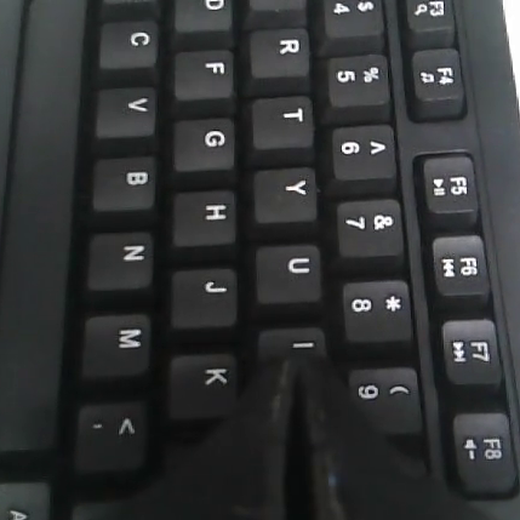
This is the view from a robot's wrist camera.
Question: Find: distance between gripper tips and the space bar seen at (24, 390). Report lengths in cm.
Answer: The space bar sits 6.0 centimeters from the gripper's fingertips.

